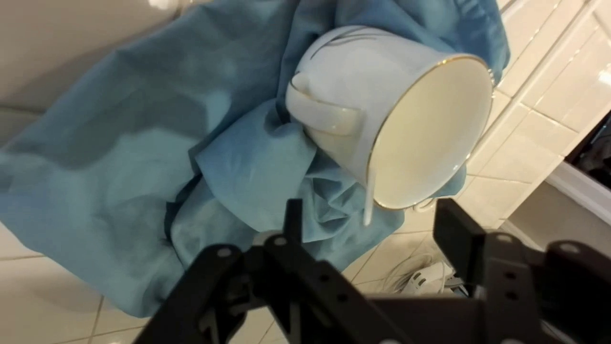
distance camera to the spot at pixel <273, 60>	22.0 centimetres.
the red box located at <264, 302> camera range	No red box visible.
